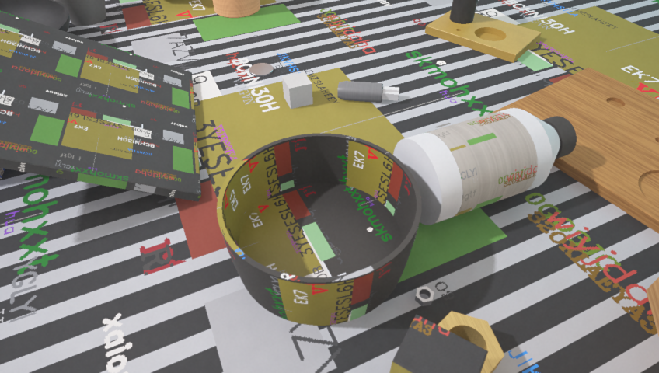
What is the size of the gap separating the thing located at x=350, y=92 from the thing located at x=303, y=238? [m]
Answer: 0.113
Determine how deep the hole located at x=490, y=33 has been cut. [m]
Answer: 0.007
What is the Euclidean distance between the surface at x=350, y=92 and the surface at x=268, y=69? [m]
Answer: 0.101
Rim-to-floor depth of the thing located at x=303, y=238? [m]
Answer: 0.041
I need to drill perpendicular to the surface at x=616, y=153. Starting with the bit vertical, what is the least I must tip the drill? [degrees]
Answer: 0
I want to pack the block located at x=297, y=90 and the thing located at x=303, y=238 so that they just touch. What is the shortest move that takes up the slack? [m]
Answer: 0.104
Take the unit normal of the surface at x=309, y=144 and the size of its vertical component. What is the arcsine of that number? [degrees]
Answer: 2
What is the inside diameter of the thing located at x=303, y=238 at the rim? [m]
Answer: 0.109
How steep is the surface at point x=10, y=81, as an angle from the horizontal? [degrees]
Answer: 30
